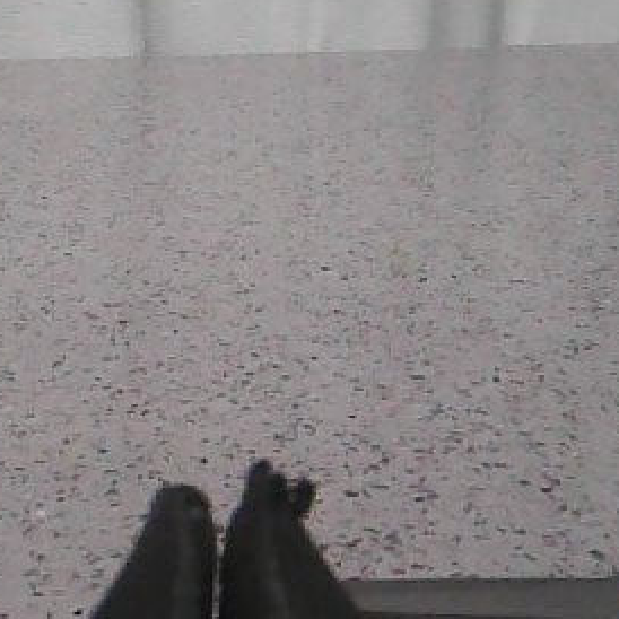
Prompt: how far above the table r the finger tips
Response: about 8.1 centimetres

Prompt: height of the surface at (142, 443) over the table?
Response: about 0.0 centimetres

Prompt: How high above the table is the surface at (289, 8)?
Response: about 2.6 centimetres

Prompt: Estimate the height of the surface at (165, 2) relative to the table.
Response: about 2.6 centimetres

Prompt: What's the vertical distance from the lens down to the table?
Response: about 16.1 centimetres

